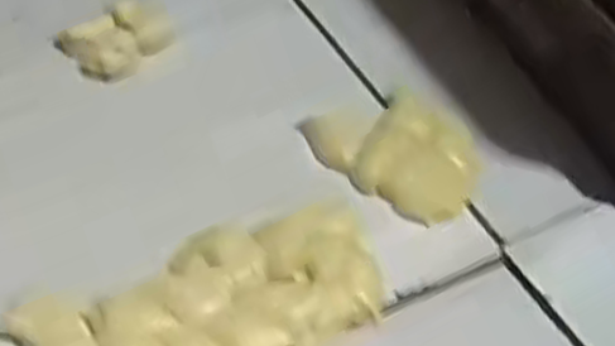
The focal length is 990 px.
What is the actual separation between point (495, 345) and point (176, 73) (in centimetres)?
40.6

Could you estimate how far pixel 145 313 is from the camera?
0.620 meters

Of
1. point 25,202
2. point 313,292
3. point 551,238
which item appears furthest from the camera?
point 25,202

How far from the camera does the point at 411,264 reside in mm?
670

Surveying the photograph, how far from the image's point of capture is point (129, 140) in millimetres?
903

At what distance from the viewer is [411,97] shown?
0.783 meters

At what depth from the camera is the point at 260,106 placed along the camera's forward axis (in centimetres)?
89.6

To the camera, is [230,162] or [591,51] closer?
[591,51]

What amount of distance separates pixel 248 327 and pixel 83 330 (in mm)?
105

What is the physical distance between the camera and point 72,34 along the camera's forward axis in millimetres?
783

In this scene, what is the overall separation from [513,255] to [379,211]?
0.099m

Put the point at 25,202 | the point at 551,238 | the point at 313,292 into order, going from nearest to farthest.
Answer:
the point at 313,292 → the point at 551,238 → the point at 25,202

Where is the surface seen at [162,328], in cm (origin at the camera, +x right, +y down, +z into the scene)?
(-9.0, 9.7, 60.8)

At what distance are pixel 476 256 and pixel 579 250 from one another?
2.90 inches

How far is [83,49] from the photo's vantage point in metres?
0.781

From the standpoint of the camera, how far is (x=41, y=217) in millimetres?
898

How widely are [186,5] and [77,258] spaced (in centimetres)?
25.2

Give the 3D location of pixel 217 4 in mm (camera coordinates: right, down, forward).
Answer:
(-80, -150, 879)

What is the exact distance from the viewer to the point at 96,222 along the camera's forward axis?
907mm

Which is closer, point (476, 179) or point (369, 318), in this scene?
point (369, 318)

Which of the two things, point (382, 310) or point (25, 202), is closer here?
point (382, 310)

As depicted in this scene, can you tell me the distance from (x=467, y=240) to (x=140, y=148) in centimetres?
34.6

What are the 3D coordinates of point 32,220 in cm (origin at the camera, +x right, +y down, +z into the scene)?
(-25.2, 4.3, 89.6)
